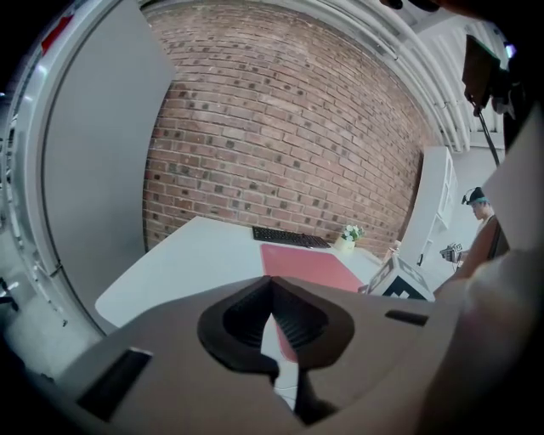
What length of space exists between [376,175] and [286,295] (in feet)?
3.57

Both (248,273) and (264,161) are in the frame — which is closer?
(248,273)

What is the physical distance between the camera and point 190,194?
0.60m

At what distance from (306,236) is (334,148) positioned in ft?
1.82

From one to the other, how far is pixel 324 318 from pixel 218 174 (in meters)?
0.68

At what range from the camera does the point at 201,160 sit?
1.869 ft

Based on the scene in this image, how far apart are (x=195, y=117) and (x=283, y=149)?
0.48 metres

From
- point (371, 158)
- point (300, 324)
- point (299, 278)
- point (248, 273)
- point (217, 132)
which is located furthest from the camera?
point (371, 158)

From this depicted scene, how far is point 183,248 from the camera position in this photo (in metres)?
0.36

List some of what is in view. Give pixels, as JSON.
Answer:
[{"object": "grey partition", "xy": [94, 179]}]

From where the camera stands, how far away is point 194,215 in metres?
0.64

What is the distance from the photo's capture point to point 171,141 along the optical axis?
20.03 inches

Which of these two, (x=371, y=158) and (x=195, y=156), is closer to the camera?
(x=195, y=156)

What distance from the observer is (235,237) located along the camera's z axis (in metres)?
0.54

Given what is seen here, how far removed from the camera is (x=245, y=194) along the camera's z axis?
0.66 m

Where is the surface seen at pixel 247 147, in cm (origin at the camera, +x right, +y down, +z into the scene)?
(-11.5, -34.2, 59.3)

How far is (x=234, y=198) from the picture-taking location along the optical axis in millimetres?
653

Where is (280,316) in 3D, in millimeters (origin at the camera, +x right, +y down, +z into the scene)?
(8, 82, 89)
